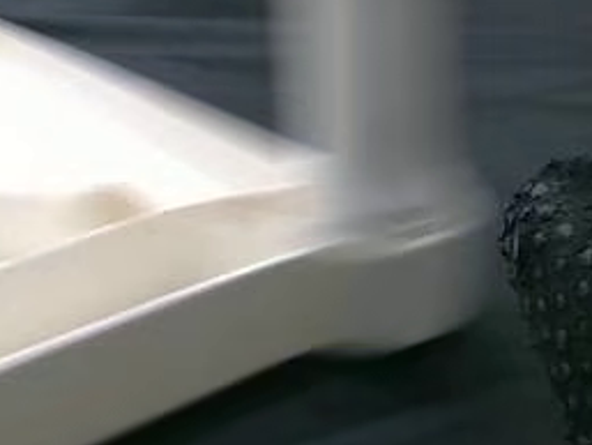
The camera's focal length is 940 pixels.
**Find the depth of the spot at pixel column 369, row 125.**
approximately 23.4 centimeters

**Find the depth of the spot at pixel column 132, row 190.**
approximately 29.8 centimeters

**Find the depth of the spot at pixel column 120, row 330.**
approximately 21.6 centimeters

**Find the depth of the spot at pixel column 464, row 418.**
approximately 23.7 centimeters

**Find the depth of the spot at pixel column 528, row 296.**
approximately 10.0 centimeters

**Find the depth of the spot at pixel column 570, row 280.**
approximately 9.0 centimeters

